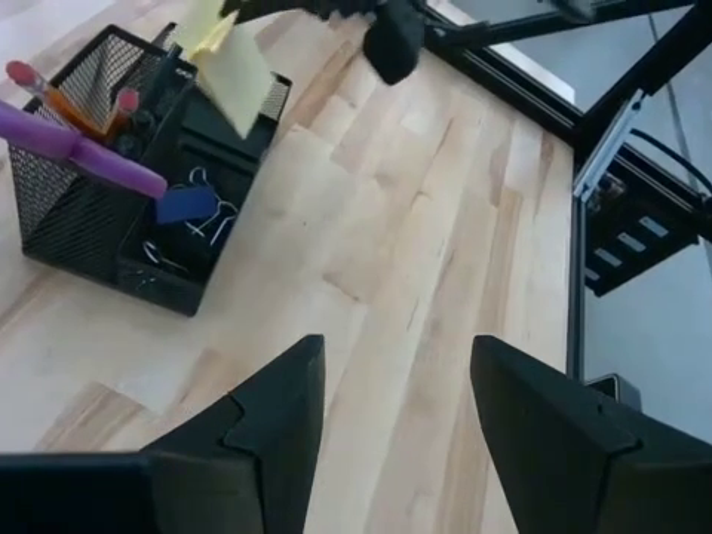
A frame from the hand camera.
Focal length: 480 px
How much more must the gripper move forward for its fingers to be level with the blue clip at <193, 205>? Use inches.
8.5 inches
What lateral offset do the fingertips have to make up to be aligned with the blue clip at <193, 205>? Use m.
0.119 meters to the left
